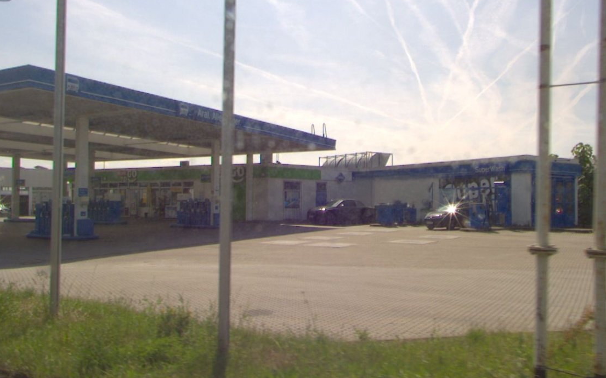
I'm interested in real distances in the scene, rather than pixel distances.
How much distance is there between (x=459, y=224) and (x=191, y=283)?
20932mm

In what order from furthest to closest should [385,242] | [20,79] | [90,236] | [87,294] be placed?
[90,236] → [385,242] → [20,79] → [87,294]

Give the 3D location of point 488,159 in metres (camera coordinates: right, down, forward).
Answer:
(10.88, -1.66, 31.23)

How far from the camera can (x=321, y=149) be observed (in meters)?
35.4

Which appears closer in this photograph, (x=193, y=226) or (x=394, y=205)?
(x=193, y=226)

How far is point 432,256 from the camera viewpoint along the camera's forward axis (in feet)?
54.3

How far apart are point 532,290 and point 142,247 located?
13041 millimetres

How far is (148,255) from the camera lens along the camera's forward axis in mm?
16622

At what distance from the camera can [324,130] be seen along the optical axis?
3542cm

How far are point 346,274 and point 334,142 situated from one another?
23.3m

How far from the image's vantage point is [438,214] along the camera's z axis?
93.7 ft

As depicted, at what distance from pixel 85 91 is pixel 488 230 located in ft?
64.3

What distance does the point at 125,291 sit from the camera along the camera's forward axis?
957 centimetres

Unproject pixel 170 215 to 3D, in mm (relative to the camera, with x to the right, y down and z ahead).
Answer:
(-9855, 1914, 40206)

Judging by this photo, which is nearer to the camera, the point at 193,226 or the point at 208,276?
the point at 208,276

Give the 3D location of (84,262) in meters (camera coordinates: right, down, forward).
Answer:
(-5.98, 1.95, 14.86)

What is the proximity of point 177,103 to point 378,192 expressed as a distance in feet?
66.2

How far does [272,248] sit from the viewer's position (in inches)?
734

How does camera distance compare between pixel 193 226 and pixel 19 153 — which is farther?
pixel 19 153

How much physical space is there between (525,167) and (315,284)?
71.9 ft

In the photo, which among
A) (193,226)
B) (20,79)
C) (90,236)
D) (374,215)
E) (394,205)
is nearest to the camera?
(20,79)

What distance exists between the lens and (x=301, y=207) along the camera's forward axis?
38.3 m

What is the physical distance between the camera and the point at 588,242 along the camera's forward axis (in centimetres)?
2197
